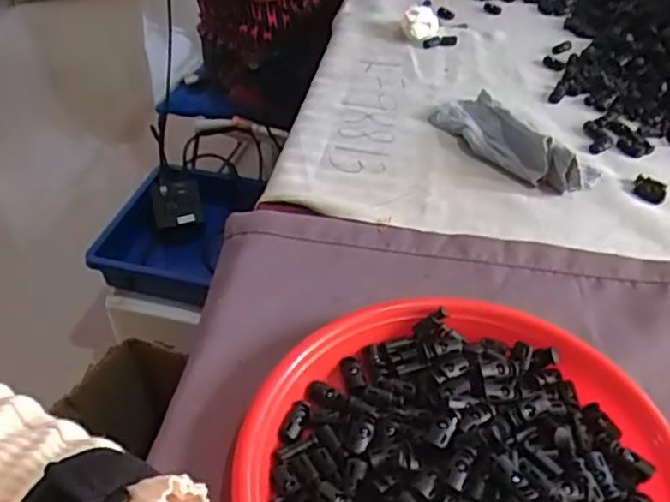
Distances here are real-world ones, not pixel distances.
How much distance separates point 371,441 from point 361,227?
0.217 metres

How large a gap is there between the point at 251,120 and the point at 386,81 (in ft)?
1.355

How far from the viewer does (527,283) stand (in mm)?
512

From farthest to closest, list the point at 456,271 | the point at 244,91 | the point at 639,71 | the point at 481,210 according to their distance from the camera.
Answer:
the point at 244,91, the point at 639,71, the point at 481,210, the point at 456,271

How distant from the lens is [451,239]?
0.544m

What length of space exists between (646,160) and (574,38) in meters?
0.266

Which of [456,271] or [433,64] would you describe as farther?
[433,64]

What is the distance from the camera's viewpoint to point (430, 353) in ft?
1.447

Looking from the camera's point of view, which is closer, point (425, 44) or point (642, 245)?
point (642, 245)

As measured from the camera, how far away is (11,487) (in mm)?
229

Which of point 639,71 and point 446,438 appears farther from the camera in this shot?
point 639,71

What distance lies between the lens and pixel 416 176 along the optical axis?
61.8cm

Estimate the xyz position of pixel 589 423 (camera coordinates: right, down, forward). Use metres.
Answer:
(0.162, 0.110, 0.409)

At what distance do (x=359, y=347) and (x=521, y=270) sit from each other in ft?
0.530

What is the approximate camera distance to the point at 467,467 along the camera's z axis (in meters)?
0.359

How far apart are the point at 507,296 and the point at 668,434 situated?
0.511 feet

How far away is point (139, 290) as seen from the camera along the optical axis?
0.924 m

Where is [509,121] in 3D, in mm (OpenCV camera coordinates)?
(174, -130, 640)

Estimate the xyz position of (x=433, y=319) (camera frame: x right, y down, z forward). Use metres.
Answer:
(0.070, 0.049, 0.452)

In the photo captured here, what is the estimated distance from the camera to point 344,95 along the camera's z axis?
2.383 feet

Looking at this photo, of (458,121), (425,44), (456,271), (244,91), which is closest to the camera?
(456,271)

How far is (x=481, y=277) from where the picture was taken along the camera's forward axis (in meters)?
0.515

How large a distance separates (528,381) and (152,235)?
28.52 inches
